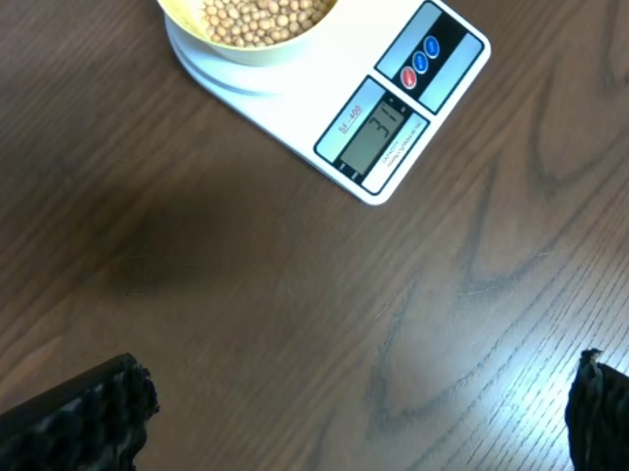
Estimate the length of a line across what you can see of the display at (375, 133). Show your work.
Physical span ≈ 5.1 cm
Opposite edges: (351, 166), (394, 109)
Span in pixels = √((394 - 351)² + (166 - 109)²) = 71 px
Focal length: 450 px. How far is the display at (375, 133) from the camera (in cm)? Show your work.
Depth = focal length × physical span / span in pixels = 450 × 5.1 / 71 = 32.3 cm
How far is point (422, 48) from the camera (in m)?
0.319
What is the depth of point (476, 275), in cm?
32.0
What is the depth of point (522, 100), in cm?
33.7
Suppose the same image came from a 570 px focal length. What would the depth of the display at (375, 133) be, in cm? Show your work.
Depth = focal length × physical span / span in pixels = 570 × 5.1 / 71 = 40.9 cm
